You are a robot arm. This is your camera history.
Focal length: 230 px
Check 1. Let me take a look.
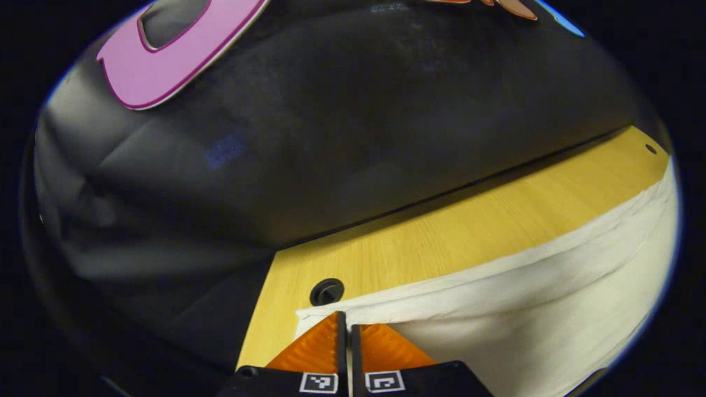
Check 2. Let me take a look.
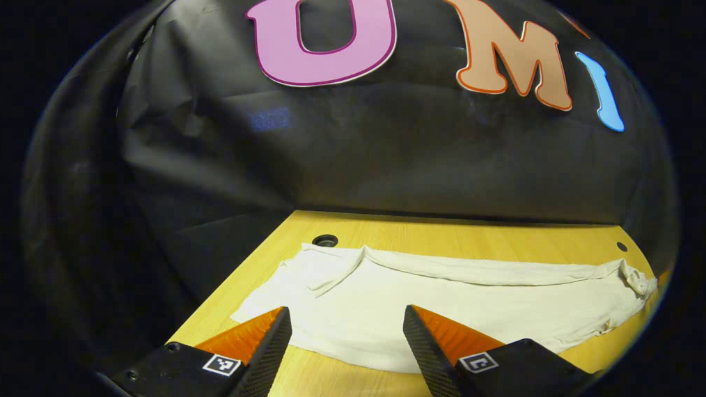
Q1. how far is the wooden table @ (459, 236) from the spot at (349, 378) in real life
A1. The straight-line distance between the spot at (349, 378) and the wooden table @ (459, 236) is 38.7 cm.

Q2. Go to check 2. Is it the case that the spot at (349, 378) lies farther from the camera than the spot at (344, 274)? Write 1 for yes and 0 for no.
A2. 0

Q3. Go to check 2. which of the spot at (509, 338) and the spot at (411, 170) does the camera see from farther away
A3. Comparing how far the spot at (509, 338) and the spot at (411, 170) are from the camera, the farther is the spot at (411, 170).

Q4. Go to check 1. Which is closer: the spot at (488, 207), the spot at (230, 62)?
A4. Depth-wise, of the spot at (488, 207) and the spot at (230, 62), the nearer is the spot at (230, 62).

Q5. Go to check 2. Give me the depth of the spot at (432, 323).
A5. The range from the camera to the spot at (432, 323) is 10.9 cm.

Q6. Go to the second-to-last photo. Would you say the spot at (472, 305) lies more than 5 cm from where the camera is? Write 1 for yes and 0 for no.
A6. 1

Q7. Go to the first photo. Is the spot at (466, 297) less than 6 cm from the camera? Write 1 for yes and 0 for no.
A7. 0

